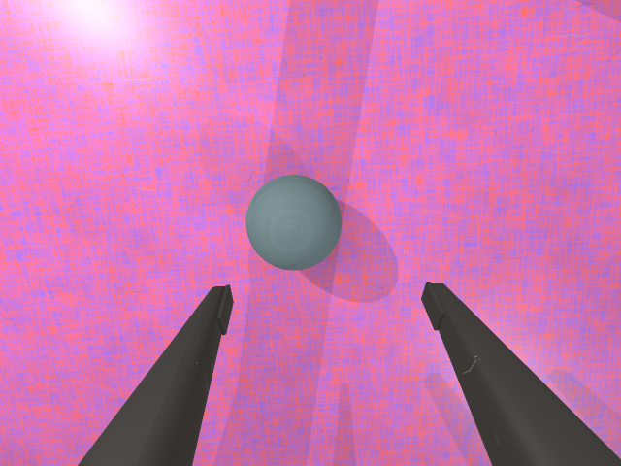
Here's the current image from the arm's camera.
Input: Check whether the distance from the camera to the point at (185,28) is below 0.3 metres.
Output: Yes.
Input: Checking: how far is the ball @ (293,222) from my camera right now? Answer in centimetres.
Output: It's roughly 18.1 centimetres from the lens.
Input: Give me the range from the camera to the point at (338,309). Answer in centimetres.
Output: Its depth is about 26.4 centimetres.
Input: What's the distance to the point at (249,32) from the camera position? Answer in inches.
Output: Depth: 8.7 inches.
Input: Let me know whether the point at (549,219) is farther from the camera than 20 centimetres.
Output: Yes.
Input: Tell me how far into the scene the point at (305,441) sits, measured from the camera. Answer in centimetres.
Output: About 29.2 centimetres.
